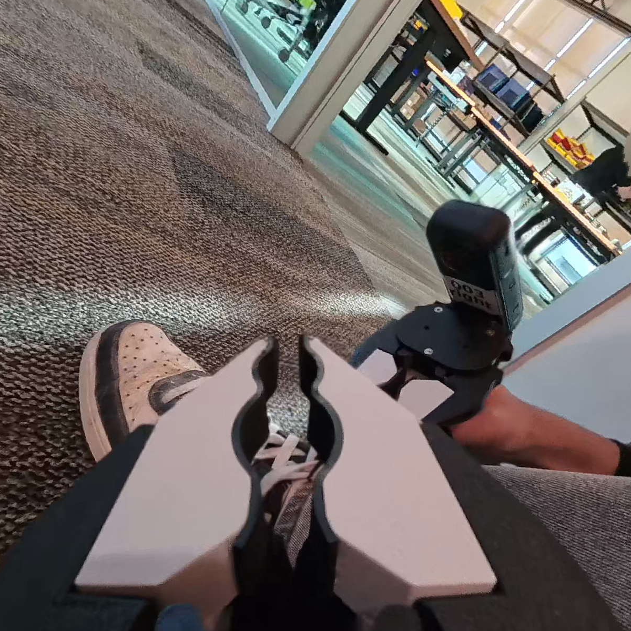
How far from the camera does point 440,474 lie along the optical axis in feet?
0.26

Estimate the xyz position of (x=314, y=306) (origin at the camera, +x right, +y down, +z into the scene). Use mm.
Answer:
(-3, -7, 717)

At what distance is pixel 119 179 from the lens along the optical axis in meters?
0.58

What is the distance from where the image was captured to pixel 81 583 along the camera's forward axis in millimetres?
56

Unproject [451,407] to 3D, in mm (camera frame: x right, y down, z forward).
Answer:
(81, 57, 251)

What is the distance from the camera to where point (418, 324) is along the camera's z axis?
30.3cm

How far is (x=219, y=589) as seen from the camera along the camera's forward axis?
61mm

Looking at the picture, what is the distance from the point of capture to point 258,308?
0.59m

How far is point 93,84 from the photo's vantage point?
0.73 metres

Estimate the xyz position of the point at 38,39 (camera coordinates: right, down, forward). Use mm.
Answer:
(-421, -405, 701)

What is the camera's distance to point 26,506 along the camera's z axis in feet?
0.78

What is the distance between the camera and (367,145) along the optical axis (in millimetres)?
2779
